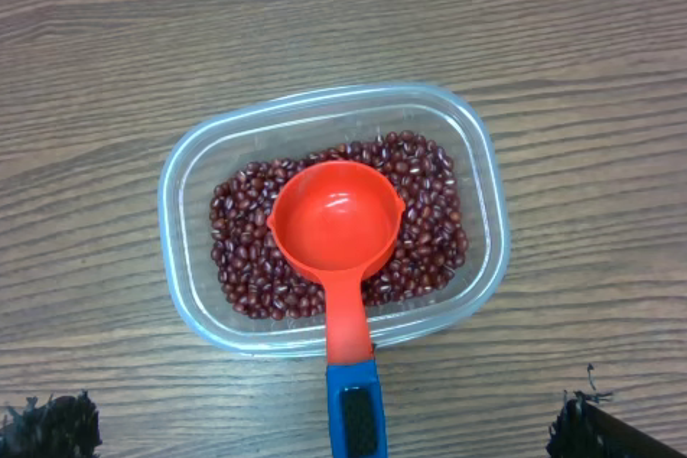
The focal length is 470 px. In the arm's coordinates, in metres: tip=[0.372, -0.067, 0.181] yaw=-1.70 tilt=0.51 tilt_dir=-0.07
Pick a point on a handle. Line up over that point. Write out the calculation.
Handle: pixel (348, 324)
Where the gripper would land: (338, 353)
Error right in the image ≈ 0.004 m
Error up in the image ≈ 0.013 m
Image right, in the arm's axes = (cos(yaw), sin(yaw)) = (cos(-1.70), sin(-1.70)) = (-0.129, -0.992)
Image up, in the arm's axes = (-sin(yaw), cos(yaw)) = (0.992, -0.129)
Move = error right × image right + error up × image up = 0.004 × (-0.129, -0.992) + 0.013 × (0.992, -0.129) = (0.012, -0.006) m
New position = tip + move = (0.372, -0.067) + (0.012, -0.006) = (0.384, -0.073) m
Distance to move = √(0.012² + (-0.006)²) = 0.013 m
Lined up before moving (within 0.02 m)? 0.013 < 0.02, so yes
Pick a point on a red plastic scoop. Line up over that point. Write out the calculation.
Red plastic scoop: pixel (335, 218)
Where the gripper would land: (338, 353)
Error right in the image ≈ -0.002 m
Error up in the image ≈ 0.065 m
Image right, in the arm's axes = (cos(yaw), sin(yaw)) = (cos(-1.70), sin(-1.70)) = (-0.129, -0.992)
Image up, in the arm's axes = (-sin(yaw), cos(yaw)) = (0.992, -0.129)
Move = error right × image right + error up × image up = -0.002 × (-0.129, -0.992) + 0.065 × (0.992, -0.129) = (0.065, -0.006) m
New position = tip + move = (0.372, -0.067) + (0.065, -0.006) = (0.437, -0.073) m
Distance to move = √(0.065² + (-0.006)²) = 0.065 m
Lined up before moving (within 0.02 m)? 0.065 ≥ 0.02, so no
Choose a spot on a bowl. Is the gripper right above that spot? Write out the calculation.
Bowl: pixel (286, 127)
Where the gripper would land: (338, 353)
Error right in the image ≈ -0.026 m
Error up in the image ≈ 0.106 m
Image right, in the arm's axes = (cos(yaw), sin(yaw)) = (cos(-1.70), sin(-1.70)) = (-0.129, -0.992)
Image up, in the arm's axes = (-sin(yaw), cos(yaw)) = (0.992, -0.129)
Move = error right × image right + error up × image up = -0.026 × (-0.129, -0.992) + 0.106 × (0.992, -0.129) = (0.109, 0.012) m
New position = tip + move = (0.372, -0.067) + (0.109, 0.012) = (0.481, -0.055) m
Distance to move = √(0.109² + 0.012²) = 0.110 m
Lined up (within 0.02 m)? 0.110 ≥ 0.02, so no
